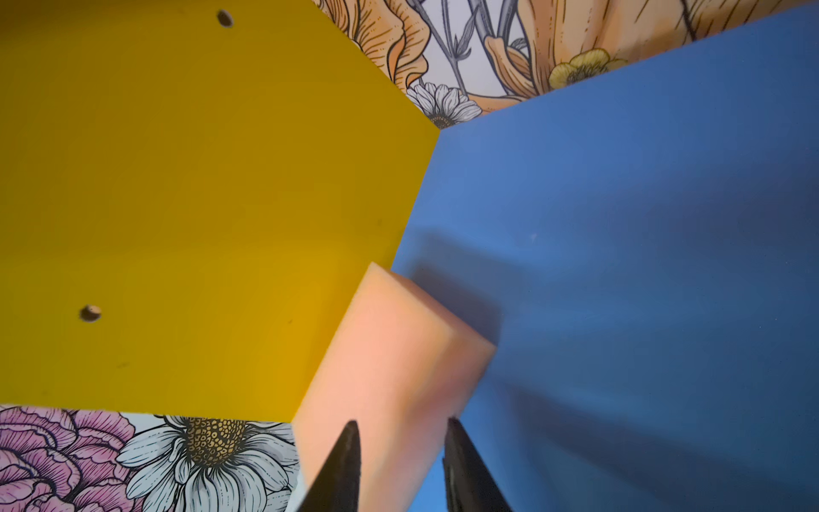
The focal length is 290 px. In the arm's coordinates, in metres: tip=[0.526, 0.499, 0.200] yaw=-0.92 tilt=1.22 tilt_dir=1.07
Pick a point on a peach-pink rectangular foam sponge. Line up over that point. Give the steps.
Peach-pink rectangular foam sponge: at (405, 361)
Spot straight below the gripper: (462, 440)
Gap right in the image ≈ -0.004 m
Gap up in the image ≈ 0.026 m
Image right, in the arm's axes = (cos(yaw), sin(yaw)) = (cos(-0.92), sin(-0.92)) = (0.606, -0.796)
Image up, in the arm's axes = (-sin(yaw), cos(yaw)) = (0.796, 0.606)
Move = gap right * image right + gap up * image up = -0.004 * (0.606, -0.796) + 0.026 * (0.796, 0.606) = (0.018, 0.019) m
Target = tip + move = (0.526, 0.499) + (0.018, 0.019) = (0.544, 0.518) m
Distance to move = sqrt(0.018^2 + 0.019^2) = 0.026 m
Already lined up (within 0.02 m)? 0.026 >= 0.02, so no
